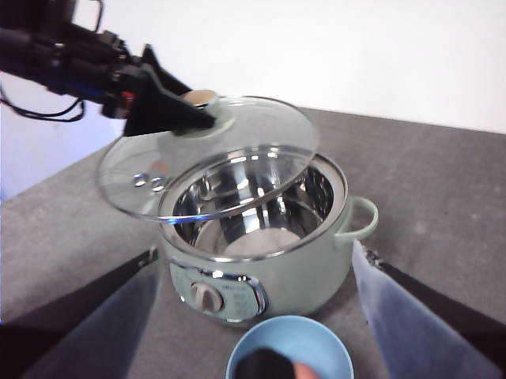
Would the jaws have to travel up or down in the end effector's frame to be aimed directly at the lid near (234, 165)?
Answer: down
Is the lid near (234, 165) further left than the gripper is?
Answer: yes
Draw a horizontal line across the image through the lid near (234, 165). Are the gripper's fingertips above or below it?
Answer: below
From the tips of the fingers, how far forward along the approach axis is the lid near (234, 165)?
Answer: 338 mm
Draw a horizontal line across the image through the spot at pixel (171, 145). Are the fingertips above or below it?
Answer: below
